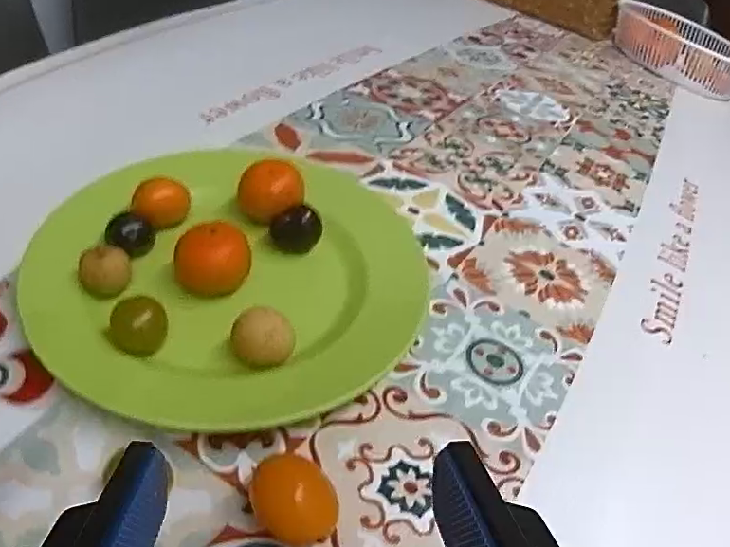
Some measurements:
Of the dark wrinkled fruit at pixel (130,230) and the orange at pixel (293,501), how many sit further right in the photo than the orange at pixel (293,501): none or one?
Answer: none
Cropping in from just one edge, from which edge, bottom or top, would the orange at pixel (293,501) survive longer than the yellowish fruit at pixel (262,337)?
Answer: top
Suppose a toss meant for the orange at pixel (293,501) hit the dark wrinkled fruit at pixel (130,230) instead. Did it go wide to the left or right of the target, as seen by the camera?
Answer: left
